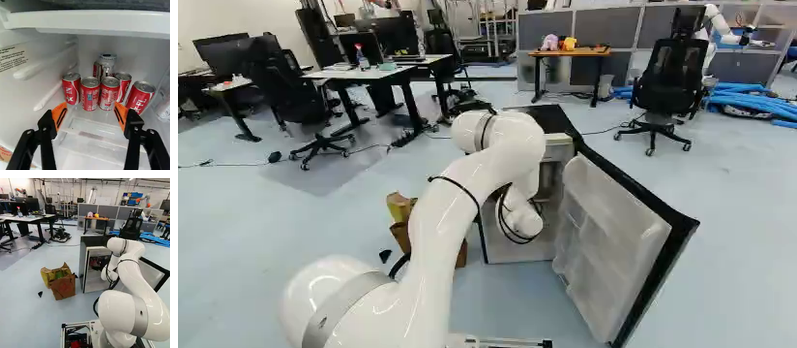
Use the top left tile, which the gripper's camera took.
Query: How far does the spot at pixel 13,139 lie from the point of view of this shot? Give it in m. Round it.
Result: 0.15 m.
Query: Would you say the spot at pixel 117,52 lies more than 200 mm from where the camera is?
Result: Yes.
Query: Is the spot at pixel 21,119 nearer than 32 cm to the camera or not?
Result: Yes.
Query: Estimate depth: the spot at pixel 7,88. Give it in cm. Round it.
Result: 14 cm.
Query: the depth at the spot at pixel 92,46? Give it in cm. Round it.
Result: 35 cm.
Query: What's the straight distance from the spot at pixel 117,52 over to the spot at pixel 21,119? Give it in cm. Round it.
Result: 36 cm.
